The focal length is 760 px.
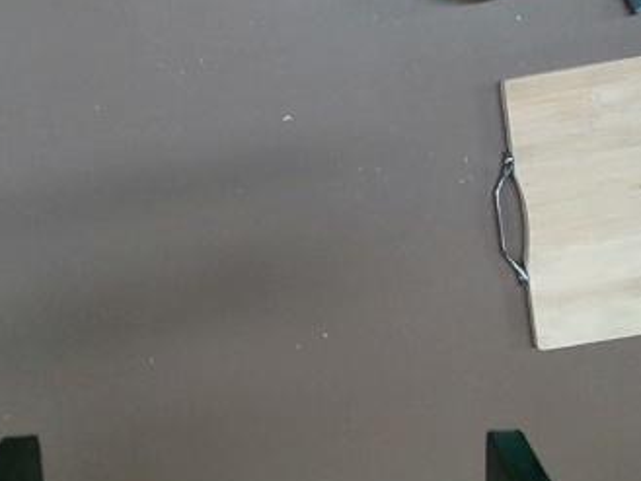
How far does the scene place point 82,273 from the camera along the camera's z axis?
662 millimetres

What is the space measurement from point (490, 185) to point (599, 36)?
15.1cm

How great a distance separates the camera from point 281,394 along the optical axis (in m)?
0.691

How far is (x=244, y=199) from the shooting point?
0.642 m

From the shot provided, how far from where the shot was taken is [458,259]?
0.655 metres

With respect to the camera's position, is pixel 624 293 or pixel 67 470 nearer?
pixel 624 293

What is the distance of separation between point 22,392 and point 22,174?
0.201 meters

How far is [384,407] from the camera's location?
0.693 m

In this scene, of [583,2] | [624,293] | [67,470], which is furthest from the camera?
[67,470]

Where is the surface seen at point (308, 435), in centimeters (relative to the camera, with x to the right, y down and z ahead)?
(-1.1, 17.5, 70.2)

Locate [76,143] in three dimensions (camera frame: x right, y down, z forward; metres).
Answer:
(-0.206, -0.083, 0.630)

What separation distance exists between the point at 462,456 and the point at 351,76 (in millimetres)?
358

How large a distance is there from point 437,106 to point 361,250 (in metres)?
0.139

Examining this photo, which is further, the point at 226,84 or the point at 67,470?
the point at 67,470

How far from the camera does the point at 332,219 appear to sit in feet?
2.121

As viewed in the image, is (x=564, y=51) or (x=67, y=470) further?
(x=67, y=470)

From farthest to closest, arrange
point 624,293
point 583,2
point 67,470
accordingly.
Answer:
point 67,470 > point 624,293 > point 583,2

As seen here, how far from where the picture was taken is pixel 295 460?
2.325 ft

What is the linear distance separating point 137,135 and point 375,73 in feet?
0.674

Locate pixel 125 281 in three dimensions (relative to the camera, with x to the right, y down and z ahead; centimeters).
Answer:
(-17.0, 3.5, 66.3)

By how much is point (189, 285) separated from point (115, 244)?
0.240 feet

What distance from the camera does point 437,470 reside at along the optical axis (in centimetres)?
70.9

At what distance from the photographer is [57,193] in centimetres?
64.3
